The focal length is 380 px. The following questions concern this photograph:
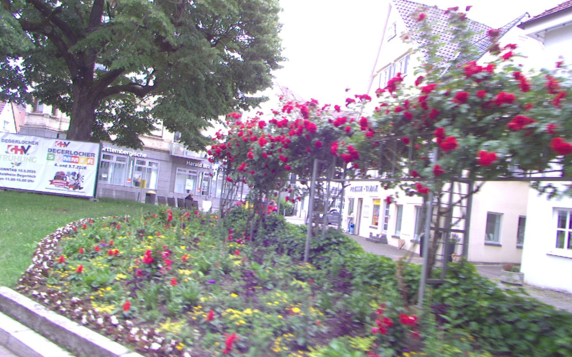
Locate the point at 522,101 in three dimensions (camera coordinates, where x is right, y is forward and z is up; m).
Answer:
(1.82, 2.89, 0.57)

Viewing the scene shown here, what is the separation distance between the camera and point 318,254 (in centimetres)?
572

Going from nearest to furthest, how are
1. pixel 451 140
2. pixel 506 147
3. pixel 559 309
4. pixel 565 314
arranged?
1. pixel 506 147
2. pixel 451 140
3. pixel 565 314
4. pixel 559 309

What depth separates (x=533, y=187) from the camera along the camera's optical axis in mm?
3268

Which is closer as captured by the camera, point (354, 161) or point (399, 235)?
point (354, 161)

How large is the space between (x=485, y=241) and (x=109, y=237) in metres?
13.8

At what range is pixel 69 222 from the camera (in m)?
7.90

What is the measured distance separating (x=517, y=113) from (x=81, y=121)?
46.6 feet

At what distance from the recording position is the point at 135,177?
28.9 meters

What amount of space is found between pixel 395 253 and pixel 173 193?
1960 centimetres

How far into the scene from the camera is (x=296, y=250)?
6405 millimetres

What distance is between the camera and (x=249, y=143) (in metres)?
7.60

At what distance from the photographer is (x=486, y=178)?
3208mm

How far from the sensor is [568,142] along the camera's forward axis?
93.8 inches

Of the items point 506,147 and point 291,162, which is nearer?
point 506,147

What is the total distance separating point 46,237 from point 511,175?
6392 mm

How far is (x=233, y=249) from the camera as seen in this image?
601 centimetres

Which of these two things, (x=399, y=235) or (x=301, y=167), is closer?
(x=301, y=167)

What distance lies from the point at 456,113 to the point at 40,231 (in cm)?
650

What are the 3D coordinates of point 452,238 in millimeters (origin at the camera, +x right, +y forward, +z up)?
(1675, 3729, -581)

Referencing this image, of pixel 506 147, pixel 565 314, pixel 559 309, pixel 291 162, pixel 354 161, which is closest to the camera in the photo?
pixel 506 147

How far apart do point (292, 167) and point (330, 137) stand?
101 cm

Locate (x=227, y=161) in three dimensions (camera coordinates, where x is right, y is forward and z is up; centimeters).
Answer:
(-144, 939, 39)
